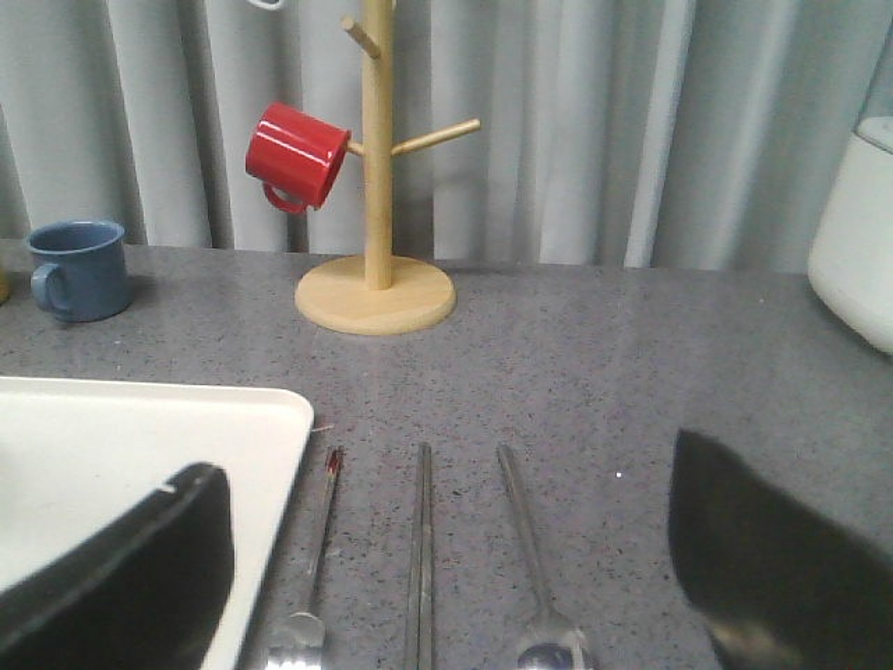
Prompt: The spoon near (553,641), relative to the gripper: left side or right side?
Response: Right.

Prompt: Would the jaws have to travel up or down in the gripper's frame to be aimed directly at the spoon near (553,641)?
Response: Down.

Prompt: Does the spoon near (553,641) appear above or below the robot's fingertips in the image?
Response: Below.

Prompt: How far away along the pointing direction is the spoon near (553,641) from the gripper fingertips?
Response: 161mm.

